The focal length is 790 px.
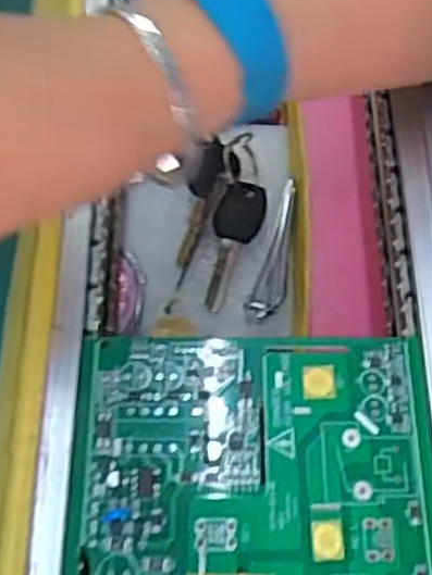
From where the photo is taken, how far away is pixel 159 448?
0.28 metres

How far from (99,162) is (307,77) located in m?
0.08

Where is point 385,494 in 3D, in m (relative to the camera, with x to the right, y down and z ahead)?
(0.058, 0.070, 0.278)

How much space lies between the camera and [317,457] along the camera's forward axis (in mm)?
284

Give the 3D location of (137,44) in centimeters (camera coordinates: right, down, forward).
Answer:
(-2.2, -6.8, 21.8)

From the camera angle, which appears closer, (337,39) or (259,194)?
(337,39)

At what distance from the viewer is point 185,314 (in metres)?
0.39

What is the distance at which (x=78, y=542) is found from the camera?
0.27 m

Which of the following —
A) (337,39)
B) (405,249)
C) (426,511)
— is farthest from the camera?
(405,249)

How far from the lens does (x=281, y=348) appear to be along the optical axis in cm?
29.9

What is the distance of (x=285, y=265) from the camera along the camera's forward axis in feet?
1.27

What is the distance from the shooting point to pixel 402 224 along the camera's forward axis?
0.32m

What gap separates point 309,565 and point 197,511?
41mm

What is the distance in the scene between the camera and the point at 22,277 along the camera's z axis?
0.29 metres

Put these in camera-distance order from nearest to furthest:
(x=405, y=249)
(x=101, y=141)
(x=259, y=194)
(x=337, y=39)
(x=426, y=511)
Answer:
(x=101, y=141) < (x=337, y=39) < (x=426, y=511) < (x=405, y=249) < (x=259, y=194)

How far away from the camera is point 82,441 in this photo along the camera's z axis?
287 millimetres

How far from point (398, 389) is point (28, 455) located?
132 millimetres

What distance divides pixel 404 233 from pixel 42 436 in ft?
0.53

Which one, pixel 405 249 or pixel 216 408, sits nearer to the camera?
pixel 216 408

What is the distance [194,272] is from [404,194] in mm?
117

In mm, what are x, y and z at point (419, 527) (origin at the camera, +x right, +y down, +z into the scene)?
(69, 80, 274)

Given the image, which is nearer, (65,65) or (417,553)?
(65,65)

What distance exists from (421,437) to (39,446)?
133 mm
